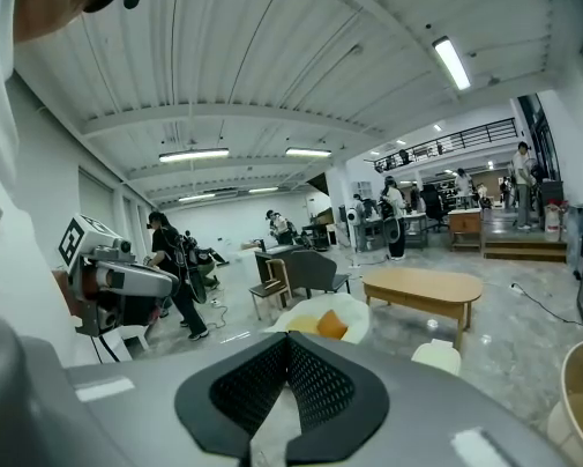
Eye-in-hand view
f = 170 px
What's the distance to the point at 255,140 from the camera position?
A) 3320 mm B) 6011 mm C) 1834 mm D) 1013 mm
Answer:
A) 3320 mm
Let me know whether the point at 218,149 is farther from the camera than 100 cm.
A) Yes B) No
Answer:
A) Yes
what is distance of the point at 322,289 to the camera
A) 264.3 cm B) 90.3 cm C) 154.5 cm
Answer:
C) 154.5 cm
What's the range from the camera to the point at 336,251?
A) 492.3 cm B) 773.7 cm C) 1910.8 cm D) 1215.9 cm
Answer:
A) 492.3 cm
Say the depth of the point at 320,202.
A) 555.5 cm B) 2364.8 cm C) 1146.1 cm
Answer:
A) 555.5 cm
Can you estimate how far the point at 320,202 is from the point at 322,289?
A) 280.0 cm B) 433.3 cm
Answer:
B) 433.3 cm
